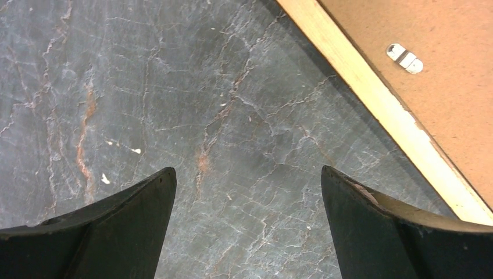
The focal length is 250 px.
Suppose you drive the end effector forward by 6 centimetres. Would you still come up short of the small metal clip? Return JSON.

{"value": false}

Which way, and how far, should the hand shift sideways to be centered on the small metal clip? Give it in cm. Return JSON. Count right as positive.

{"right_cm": 8.9}

